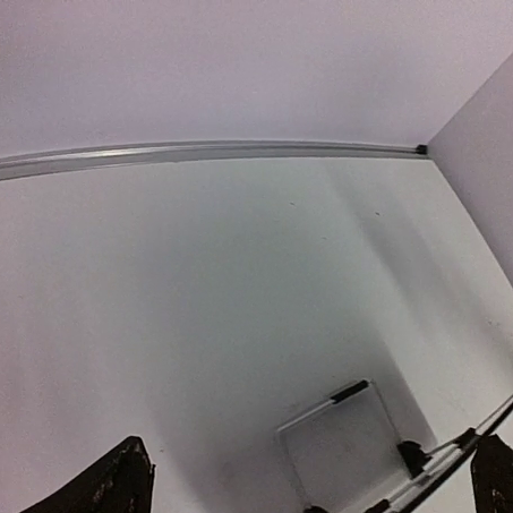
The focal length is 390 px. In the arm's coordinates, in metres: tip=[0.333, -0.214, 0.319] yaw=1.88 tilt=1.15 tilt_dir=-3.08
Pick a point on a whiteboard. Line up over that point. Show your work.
Whiteboard: pixel (342, 447)
Going straight down, the gripper lands at: (161, 485)
Error right in the picture ≈ 0.204 m
Error up in the picture ≈ 0.065 m
Picture right, in the arm's axes = (cos(yaw), sin(yaw)) = (cos(1.88), sin(1.88)) = (-0.304, 0.953)
Picture up, in the arm's axes = (-sin(yaw), cos(yaw)) = (-0.953, -0.304)
Move = error right × picture right + error up × picture up = 0.204 × (-0.304, 0.953) + 0.065 × (-0.953, -0.304) = (-0.124, 0.175) m
New position = tip + move = (0.333, -0.214) + (-0.124, 0.175) = (0.209, -0.039) m
Length of the move = √((-0.124)² + 0.175²) = 0.214 m
Lined up before the move (within 0.02 m)? 0.214 ≥ 0.02, so no
